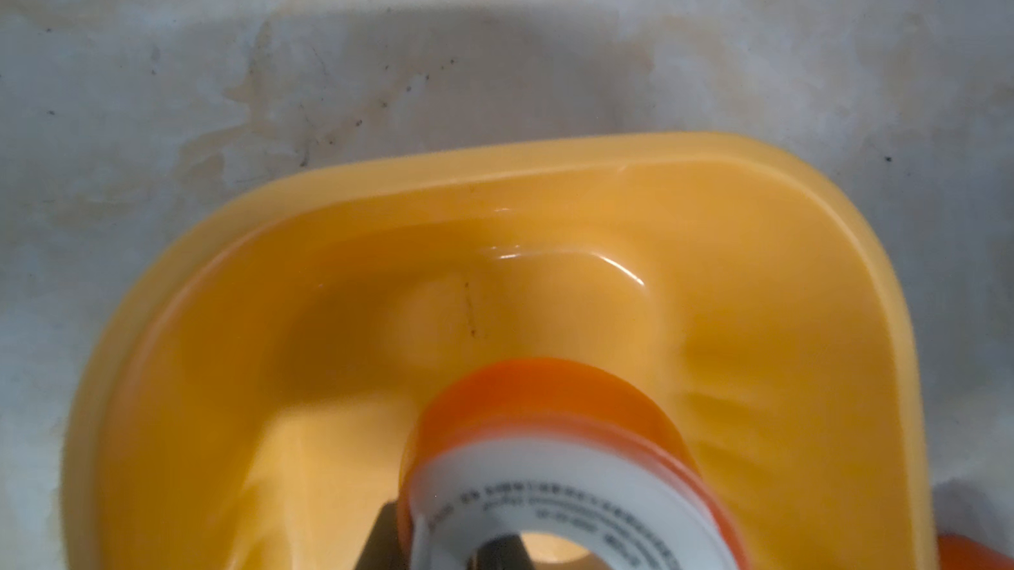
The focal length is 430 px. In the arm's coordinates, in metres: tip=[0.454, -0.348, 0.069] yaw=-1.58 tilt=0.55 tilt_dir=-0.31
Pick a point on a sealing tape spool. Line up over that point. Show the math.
Sealing tape spool: at (587, 493)
Spot straight below the gripper: (452, 523)
Error right in the image: about 0.018 m
Error up in the image: about 0.016 m
Image right, in the arm's axes = (cos(yaw), sin(yaw)) = (cos(-1.58), sin(-1.58)) = (-0.009, -1.000)
Image up, in the arm's axes = (-sin(yaw), cos(yaw)) = (1.000, -0.009)
Move = error right * image right + error up * image up = 0.018 * (-0.009, -1.000) + 0.016 * (1.000, -0.009) = (0.016, -0.018) m
Goal = tip + move = (0.454, -0.348) + (0.016, -0.018) = (0.470, -0.366) m
Length of the move = sqrt(0.016^2 + (-0.018)^2) = 0.024 m
Lined up to begin with (within 0.02 m)? 0.024 >= 0.02, so no
